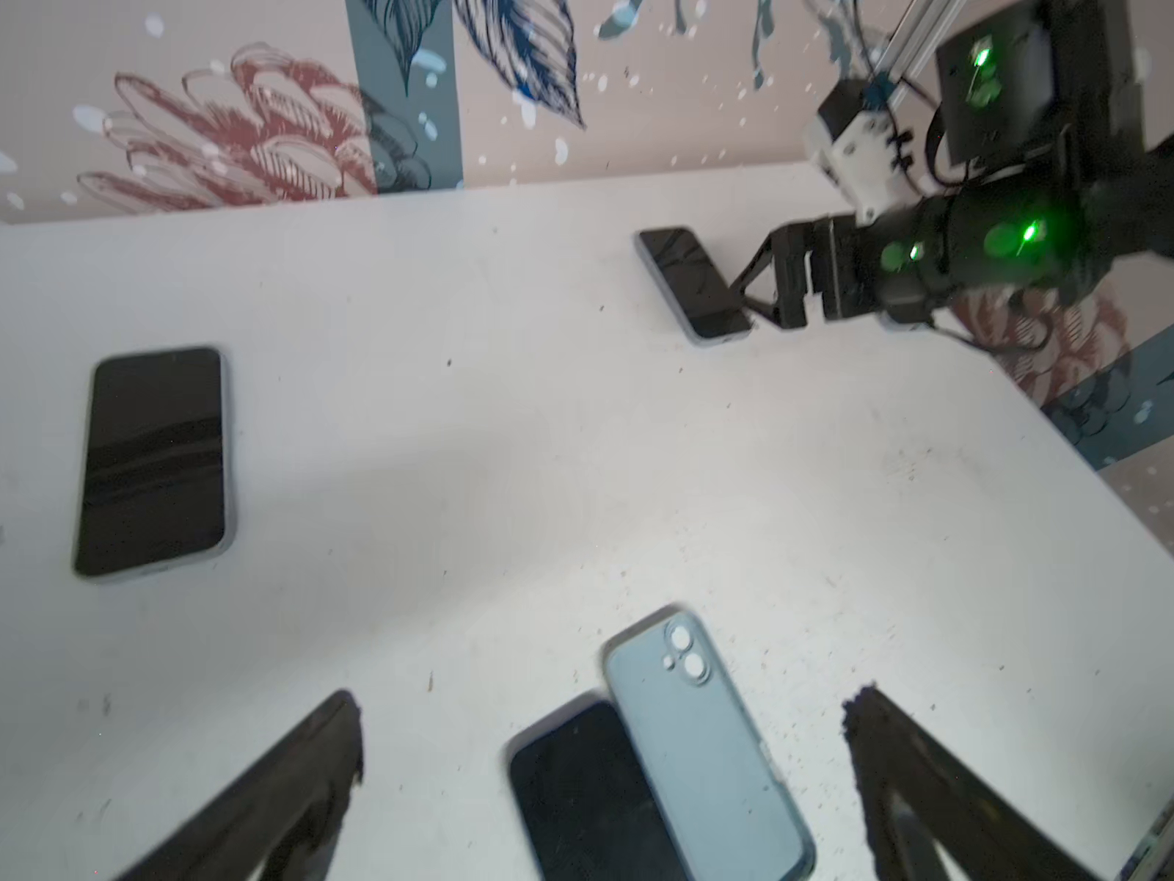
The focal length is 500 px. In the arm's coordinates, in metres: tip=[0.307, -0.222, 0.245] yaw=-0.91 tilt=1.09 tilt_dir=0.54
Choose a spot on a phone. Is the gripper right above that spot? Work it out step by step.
Phone: pixel (152, 518)
Going straight down, the gripper lands at: (506, 771)
Offset right in the image ≈ -0.219 m
Offset up in the image ≈ 0.117 m
Image right, in the arm's axes = (cos(yaw), sin(yaw)) = (cos(-0.91), sin(-0.91)) = (0.614, -0.790)
Image up, in the arm's axes = (-sin(yaw), cos(yaw)) = (0.790, 0.614)
Move = offset right × image right + offset up × image up = -0.219 × (0.614, -0.790) + 0.117 × (0.790, 0.614) = (-0.042, 0.245) m
Goal = tip + move = (0.307, -0.222) + (-0.042, 0.245) = (0.265, 0.023) m
Length of the move = √((-0.042)² + 0.245²) = 0.249 m
Lined up (within 0.02 m)? 0.249 ≥ 0.02, so no
